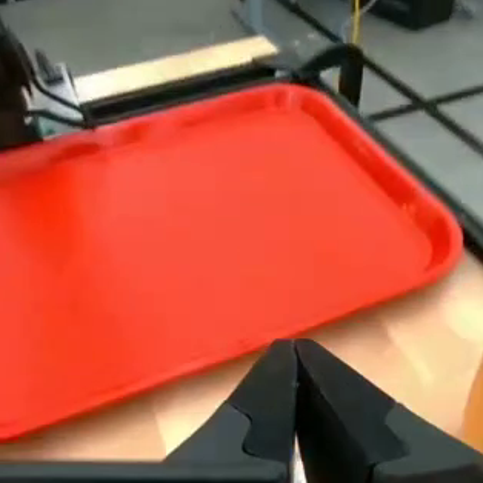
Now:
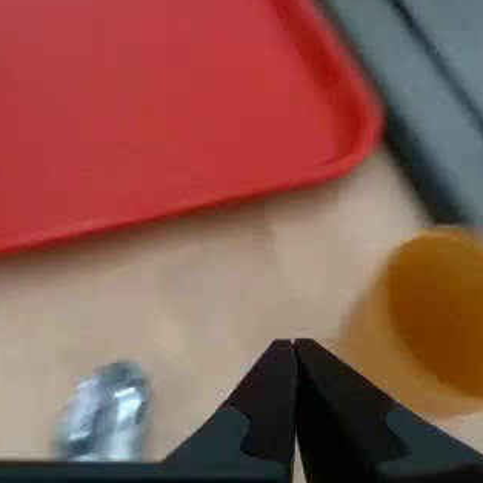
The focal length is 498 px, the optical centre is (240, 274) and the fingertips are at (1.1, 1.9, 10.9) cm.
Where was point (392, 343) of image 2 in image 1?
out of view
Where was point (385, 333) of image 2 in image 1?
out of view
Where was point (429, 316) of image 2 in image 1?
out of view
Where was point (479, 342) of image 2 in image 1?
out of view
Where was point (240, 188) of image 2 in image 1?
[359, 301]
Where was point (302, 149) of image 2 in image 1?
[398, 264]
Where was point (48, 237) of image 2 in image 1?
[213, 360]
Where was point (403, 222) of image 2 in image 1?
out of view
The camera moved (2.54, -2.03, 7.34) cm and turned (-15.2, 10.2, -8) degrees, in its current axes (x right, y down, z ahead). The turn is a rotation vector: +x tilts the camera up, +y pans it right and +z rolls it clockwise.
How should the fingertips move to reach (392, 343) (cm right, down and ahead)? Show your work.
In image 1: out of view, so can't triangulate
Depth: about 19.2 cm
Right of the camera = (x - centre x) * depth / focal length = (392 - 240) * 19.2 / 498 = 5.9 cm
Down from the camera = (y - centre y) * depth / focal length = (343 - 274) * 19.2 / 498 = 2.7 cm
Offset = (right, down, depth) - fingertips = (5.9, 2.7, 19.2) - (1.1, 1.9, 10.9) = (4.8, 0.8, 8.3) cm
Between the fingers? no
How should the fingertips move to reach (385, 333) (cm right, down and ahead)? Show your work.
In image 1: out of view, so can't triangulate
Depth: about 19.4 cm
Right of the camera = (x - centre x) * depth / focal length = (385 - 240) * 19.4 / 498 = 5.6 cm
Down from the camera = (y - centre y) * depth / focal length = (333 - 274) * 19.4 / 498 = 2.3 cm
Offset = (right, down, depth) - fingertips = (5.6, 2.3, 19.4) - (1.1, 1.9, 10.9) = (4.5, 0.4, 8.5) cm
Between the fingers? no
